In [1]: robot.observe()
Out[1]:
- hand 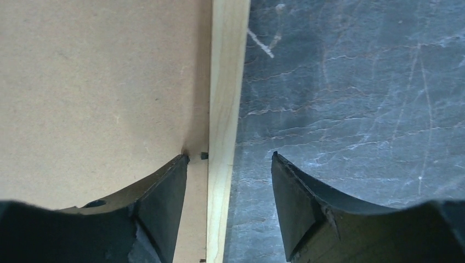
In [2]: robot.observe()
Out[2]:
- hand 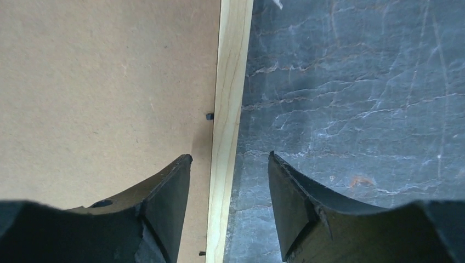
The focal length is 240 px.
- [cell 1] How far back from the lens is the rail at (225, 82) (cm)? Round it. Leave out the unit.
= 12
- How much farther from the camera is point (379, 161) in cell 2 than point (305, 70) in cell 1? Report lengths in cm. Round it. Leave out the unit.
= 4
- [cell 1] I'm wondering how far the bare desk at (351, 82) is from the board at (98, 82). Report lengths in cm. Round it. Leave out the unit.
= 14
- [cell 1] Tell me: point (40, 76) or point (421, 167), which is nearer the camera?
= point (40, 76)
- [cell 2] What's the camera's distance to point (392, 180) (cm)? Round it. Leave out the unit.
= 18
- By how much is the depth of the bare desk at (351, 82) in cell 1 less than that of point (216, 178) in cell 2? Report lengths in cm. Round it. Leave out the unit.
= 3
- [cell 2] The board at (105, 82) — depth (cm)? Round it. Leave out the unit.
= 14
